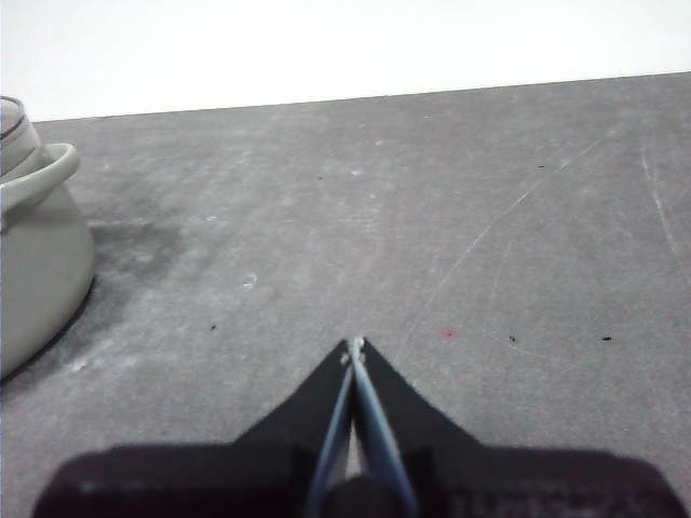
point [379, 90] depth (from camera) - 0.751 m.
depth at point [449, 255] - 0.373 m.
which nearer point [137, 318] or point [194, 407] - Point [194, 407].
